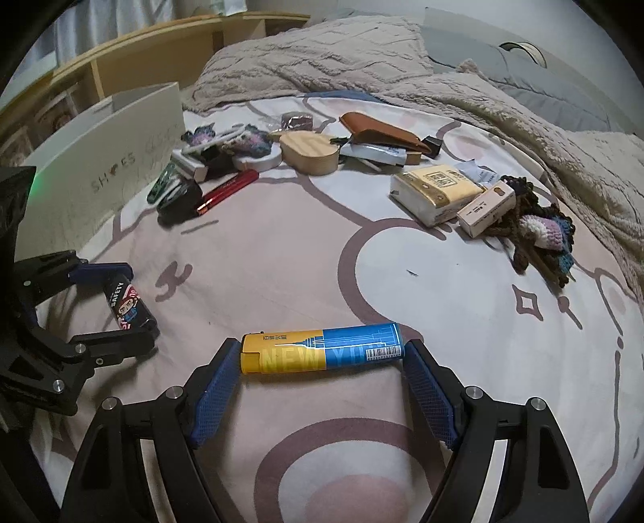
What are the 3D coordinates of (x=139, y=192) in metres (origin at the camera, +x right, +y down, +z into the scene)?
(-0.231, -0.106, 0.235)

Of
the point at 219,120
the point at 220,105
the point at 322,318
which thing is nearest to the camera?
the point at 322,318

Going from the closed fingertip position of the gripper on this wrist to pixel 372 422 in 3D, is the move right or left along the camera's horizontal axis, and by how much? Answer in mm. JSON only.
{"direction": "right", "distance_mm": 22}

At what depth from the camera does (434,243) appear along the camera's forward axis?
0.176m

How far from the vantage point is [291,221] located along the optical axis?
0.194 meters

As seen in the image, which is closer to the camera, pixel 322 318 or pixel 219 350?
pixel 219 350

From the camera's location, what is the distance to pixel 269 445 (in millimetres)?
95

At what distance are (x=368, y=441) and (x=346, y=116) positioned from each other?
0.288m

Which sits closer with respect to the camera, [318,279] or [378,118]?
[318,279]

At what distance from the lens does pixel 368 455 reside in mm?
93

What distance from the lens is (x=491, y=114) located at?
0.907 feet

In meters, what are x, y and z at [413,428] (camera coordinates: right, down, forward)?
(0.044, 0.074, 0.099)

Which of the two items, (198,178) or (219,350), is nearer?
(219,350)

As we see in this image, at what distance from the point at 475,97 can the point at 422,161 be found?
25.7 cm

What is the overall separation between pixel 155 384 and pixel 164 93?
30.9cm

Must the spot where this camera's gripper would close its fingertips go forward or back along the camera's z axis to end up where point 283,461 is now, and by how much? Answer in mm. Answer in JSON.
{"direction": "back", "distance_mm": 39}

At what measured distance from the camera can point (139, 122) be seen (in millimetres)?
185

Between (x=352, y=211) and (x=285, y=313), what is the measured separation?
106 millimetres

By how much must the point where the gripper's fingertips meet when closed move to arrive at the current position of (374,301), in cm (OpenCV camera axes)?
(2.9, -2.2, 1.7)

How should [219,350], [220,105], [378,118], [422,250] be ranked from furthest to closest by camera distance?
[220,105], [378,118], [422,250], [219,350]

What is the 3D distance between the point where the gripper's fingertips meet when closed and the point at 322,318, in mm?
17

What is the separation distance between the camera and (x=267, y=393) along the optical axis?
0.112 m

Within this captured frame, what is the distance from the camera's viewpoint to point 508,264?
0.163m

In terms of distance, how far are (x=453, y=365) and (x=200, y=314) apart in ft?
0.503

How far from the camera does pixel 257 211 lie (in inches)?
8.05

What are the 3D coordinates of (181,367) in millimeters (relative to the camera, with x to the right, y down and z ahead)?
(-81, 51, 118)

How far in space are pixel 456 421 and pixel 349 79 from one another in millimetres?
642
